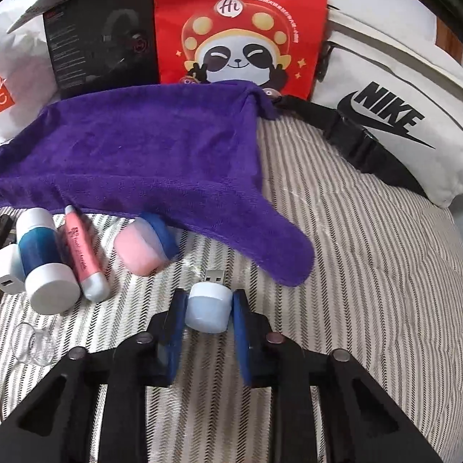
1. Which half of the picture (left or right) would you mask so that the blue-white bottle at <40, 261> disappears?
left
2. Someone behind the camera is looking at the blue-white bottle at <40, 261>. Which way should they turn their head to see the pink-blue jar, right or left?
right
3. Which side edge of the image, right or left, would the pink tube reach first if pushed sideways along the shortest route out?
left
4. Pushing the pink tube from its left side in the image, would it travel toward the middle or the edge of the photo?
the middle
